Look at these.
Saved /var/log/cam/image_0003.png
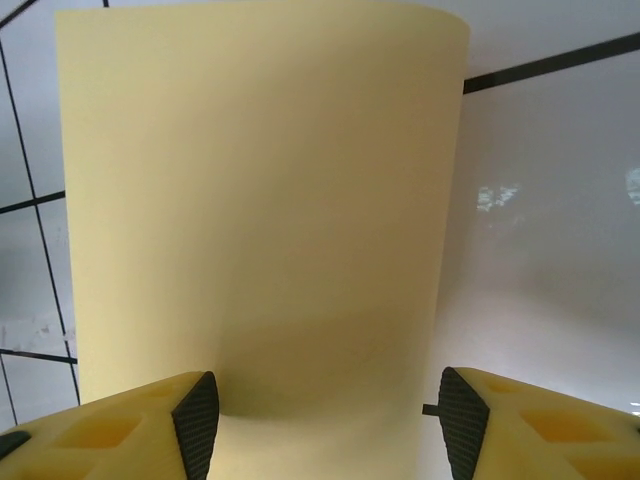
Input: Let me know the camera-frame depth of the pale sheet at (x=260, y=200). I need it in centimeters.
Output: Approximately 8.5 cm
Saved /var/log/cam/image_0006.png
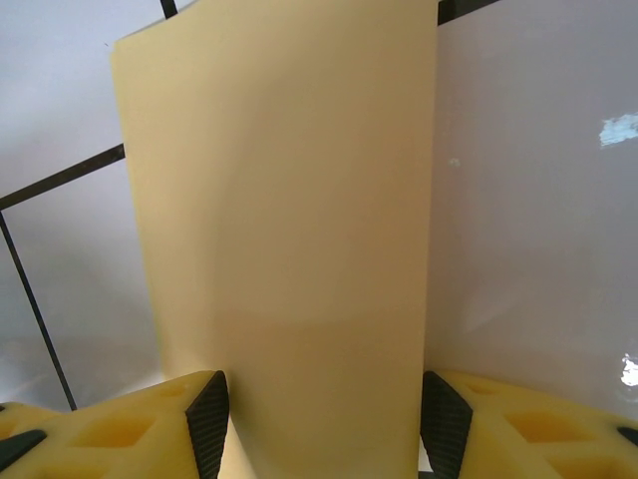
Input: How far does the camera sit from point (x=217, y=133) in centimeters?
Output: Approximately 9.1 cm
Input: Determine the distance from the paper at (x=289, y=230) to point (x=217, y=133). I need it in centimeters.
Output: Approximately 2.8 cm
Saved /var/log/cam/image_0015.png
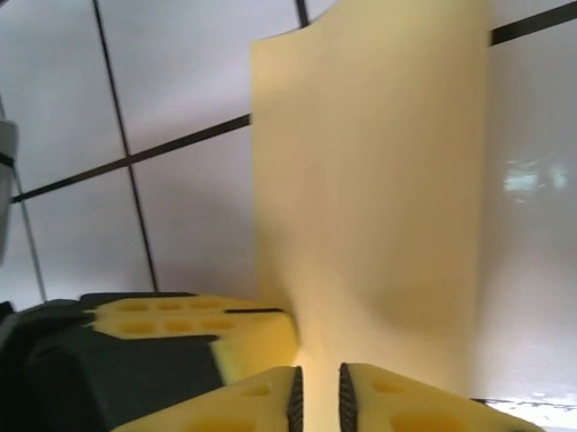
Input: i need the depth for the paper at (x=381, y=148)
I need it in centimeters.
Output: Approximately 12.5 cm
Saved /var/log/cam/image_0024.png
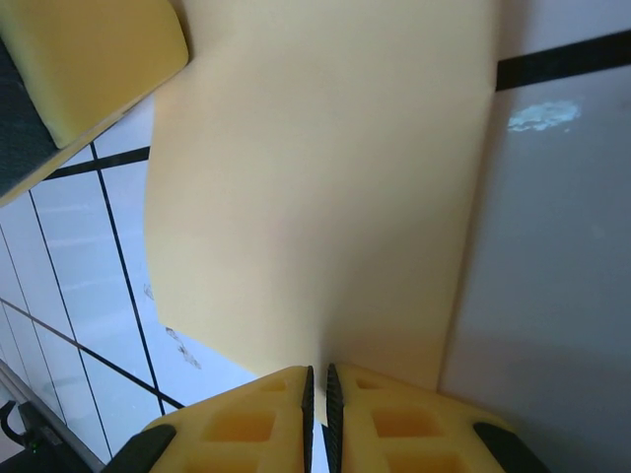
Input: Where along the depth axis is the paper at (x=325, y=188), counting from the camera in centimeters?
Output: Approximately 8.0 cm
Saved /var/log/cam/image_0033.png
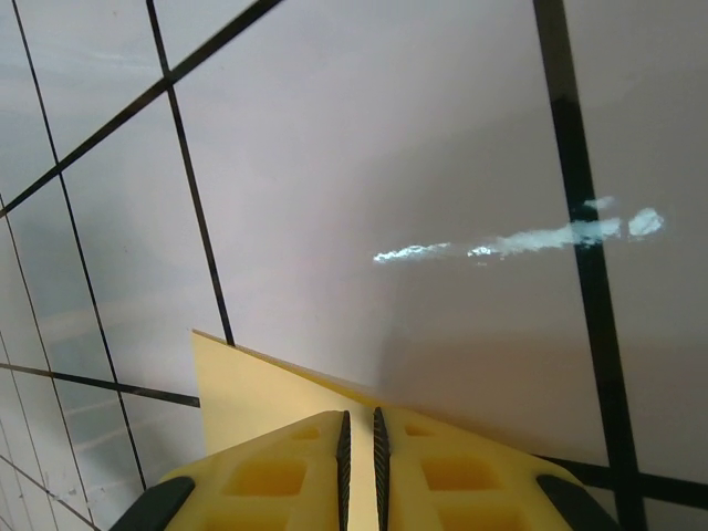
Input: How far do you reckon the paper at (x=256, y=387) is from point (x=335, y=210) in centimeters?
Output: Approximately 6.2 cm
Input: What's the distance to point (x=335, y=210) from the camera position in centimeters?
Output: Approximately 9.4 cm
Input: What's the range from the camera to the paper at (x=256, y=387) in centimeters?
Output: Approximately 12.7 cm
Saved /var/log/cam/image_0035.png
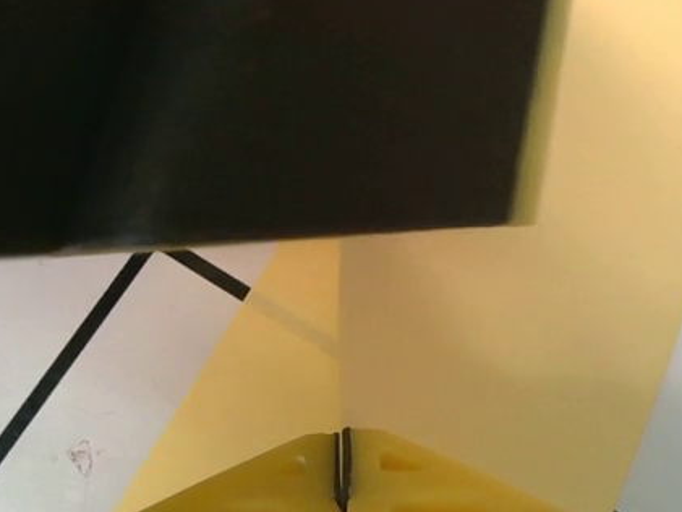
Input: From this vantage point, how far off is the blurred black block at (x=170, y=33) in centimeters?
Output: Approximately 3.8 cm
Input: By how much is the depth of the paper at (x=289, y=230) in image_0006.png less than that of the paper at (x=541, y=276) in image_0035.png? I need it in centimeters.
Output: 7.4 cm
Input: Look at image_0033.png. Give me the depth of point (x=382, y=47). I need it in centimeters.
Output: Approximately 8.0 cm
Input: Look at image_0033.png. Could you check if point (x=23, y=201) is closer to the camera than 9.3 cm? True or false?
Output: False
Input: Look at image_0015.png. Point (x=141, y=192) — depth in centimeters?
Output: Approximately 19.9 cm
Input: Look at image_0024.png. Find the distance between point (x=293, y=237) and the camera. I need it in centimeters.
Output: Approximately 9.0 cm
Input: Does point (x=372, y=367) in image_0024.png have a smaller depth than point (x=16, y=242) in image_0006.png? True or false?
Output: True
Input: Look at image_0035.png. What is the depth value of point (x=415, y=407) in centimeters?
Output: Approximately 15.1 cm
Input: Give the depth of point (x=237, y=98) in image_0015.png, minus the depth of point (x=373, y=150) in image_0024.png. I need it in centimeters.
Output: 9.1 cm
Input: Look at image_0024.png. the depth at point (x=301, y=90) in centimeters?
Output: Approximately 7.8 cm
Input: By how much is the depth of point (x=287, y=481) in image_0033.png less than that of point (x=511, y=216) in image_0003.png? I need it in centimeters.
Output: 4.0 cm
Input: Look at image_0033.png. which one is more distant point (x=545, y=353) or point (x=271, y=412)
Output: Point (x=271, y=412)
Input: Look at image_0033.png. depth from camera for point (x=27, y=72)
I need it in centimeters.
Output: Approximately 18.7 cm
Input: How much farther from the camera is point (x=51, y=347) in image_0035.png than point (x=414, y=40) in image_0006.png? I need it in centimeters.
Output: 7.6 cm
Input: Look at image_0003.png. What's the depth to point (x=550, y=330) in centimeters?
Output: Approximately 11.0 cm
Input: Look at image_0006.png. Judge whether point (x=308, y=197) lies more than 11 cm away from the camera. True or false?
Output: False
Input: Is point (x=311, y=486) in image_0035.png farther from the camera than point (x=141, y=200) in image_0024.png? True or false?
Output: False
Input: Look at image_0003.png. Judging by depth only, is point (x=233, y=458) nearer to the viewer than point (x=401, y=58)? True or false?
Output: False
